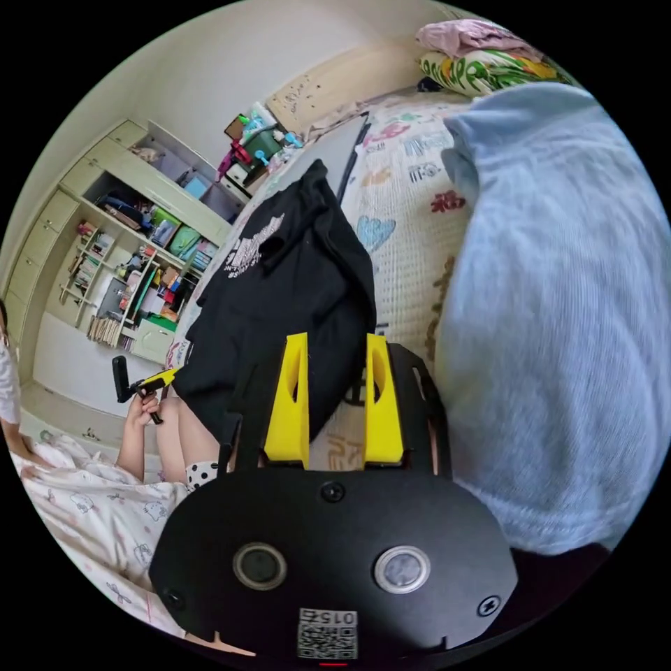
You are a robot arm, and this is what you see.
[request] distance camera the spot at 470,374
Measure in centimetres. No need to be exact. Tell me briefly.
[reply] The depth is 8 centimetres.
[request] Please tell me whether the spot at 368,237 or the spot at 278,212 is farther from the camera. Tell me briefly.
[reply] Probably the spot at 278,212.
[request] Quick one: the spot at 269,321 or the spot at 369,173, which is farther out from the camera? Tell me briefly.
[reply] The spot at 369,173 sits farther back.
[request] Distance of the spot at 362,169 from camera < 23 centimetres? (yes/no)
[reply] No
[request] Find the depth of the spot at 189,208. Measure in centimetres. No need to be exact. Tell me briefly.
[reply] Depth: 209 centimetres.
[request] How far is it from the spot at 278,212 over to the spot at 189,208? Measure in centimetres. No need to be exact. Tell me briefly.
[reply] Estimated: 302 centimetres.
